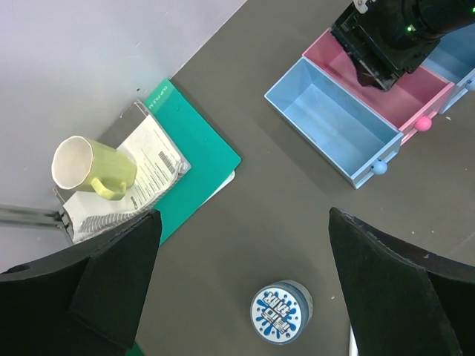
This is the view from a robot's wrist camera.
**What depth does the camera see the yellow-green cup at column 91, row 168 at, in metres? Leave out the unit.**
0.418

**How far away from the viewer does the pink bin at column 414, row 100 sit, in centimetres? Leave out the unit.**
38.7

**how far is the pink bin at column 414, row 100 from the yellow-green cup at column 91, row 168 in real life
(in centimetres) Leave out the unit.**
46.1

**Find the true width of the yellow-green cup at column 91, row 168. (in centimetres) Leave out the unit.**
7.6

